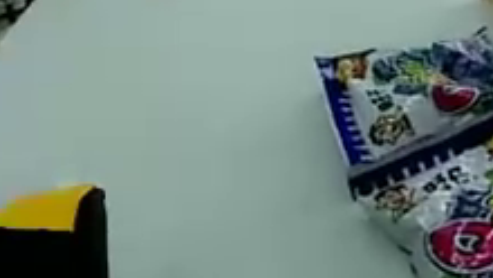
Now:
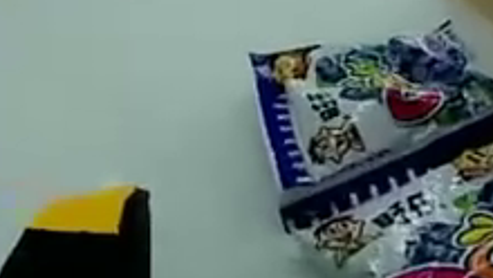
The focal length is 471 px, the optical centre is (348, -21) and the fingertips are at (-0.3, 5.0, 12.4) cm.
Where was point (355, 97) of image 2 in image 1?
[405, 92]
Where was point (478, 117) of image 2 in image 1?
out of view
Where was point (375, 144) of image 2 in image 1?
[422, 130]
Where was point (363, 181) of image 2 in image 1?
[413, 158]
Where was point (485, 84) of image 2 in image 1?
out of view
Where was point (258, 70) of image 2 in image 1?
[323, 72]
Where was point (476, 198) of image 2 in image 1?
out of view
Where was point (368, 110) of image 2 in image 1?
[416, 103]
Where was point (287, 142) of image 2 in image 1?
[351, 129]
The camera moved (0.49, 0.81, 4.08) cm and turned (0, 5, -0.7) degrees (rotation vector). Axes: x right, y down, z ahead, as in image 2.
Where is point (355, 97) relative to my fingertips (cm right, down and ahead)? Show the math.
Same point in image 1: (405, 92)
Lens distortion: small
With the camera's turn undone = (405, 92) rotated by (0, -5, 0.7) degrees = (362, 92)
Disparity in x = 362 - 355 = 7 px, too small to triangulate
Estimated depth ≈ 17.8 cm
Right of the camera = (x - centre x) * depth / focal length = (355 - 348) * 17.8 / 471 = 0.3 cm
Down from the camera = (y - centre y) * depth / focal length = (97 - (-21)) * 17.8 / 471 = 4.5 cm
Offset = (right, down, depth) - fingertips = (0.3, 4.5, 17.8) - (-0.3, 5.0, 12.4) = (0.6, -0.5, 5.4) cm
Between the fingers? no
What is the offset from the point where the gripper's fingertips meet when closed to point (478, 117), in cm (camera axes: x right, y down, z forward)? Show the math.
Same point in image 1: out of view, so can't triangulate
Estimated depth ≈ 16.6 cm
Right of the camera ≈ 4.8 cm
Down from the camera ≈ 5.2 cm
Offset = (right, down, depth) - fingertips = (4.8, 5.2, 16.6) - (-0.3, 5.0, 12.4) = (5.1, 0.2, 4.2) cm
Between the fingers? no
